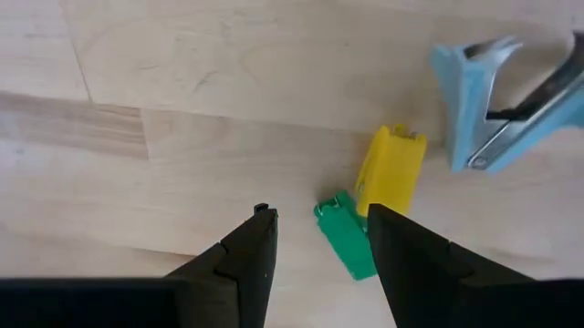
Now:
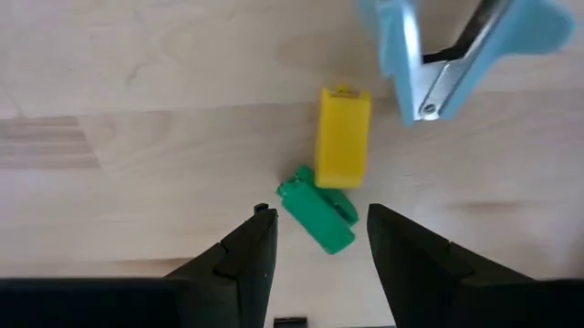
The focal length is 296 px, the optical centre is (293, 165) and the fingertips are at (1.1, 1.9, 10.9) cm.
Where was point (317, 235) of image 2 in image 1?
[346, 260]
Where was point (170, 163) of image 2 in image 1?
[214, 167]
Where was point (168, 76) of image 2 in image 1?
[238, 88]
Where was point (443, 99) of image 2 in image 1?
[495, 154]
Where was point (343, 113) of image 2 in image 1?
[399, 150]
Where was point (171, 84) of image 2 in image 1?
[238, 95]
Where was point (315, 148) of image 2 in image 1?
[359, 177]
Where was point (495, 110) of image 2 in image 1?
[538, 170]
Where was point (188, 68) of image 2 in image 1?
[259, 84]
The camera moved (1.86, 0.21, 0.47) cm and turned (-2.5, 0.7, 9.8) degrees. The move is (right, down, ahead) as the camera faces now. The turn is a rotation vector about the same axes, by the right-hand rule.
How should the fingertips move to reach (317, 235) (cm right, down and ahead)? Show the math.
Match in image 1: (346, 260)
Lens distortion: small
With the camera's turn undone = (346, 260) rotated by (2.5, -0.7, -9.8) degrees = (356, 236)
Disparity in x = 356 - 317 = 39 px
Pixels from centre = 356 - 293 = 63 px
Depth = (focal length * move right - pixels from centre * move ahead) / disparity = (296 * 1.86 - 63 * 0.47) / 39 = (550.56 - 29.61) / 39 = 520.95 / 39 = 13.4 cm
Right of the camera = (x - centre x) * depth / focal length = (317 - 293) * 13.4 / 296 = 1.1 cm
Down from the camera = (y - centre y) * depth / focal length = (235 - 165) * 13.4 / 296 = 3.2 cm
From the fingertips = (right, down, depth) - fingertips = (1.1, 3.2, 13.4) - (1.1, 1.9, 10.9) = (0.0, 1.3, 2.5) cm
Between the fingers? no
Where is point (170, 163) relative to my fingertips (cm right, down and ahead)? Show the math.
Match in image 1: (214, 167)
Lens distortion: small
With the camera's turn undone = (214, 167) rotated by (2.5, -0.7, -9.8) degrees = (211, 168)
Disparity in x = 211 - 170 = 41 px
Pixels from centre = 211 - 293 = -82 px
Depth = (focal length * move right - pixels from centre * move ahead) / disparity = (296 * 1.86 - (-82) * 0.47) / 41 = (550.56 - (-38.54)) / 41 = 589.1 / 41 = 14.4 cm
Right of the camera = (x - centre x) * depth / focal length = (170 - 293) * 14.4 / 296 = -6.0 cm
Down from the camera = (y - centre y) * depth / focal length = (163 - 165) * 14.4 / 296 = -0.1 cm
From the fingertips = (right, down, depth) - fingertips = (-6.0, -0.1, 14.4) - (1.1, 1.9, 10.9) = (-7.1, -2.0, 3.5) cm
Between the fingers? no
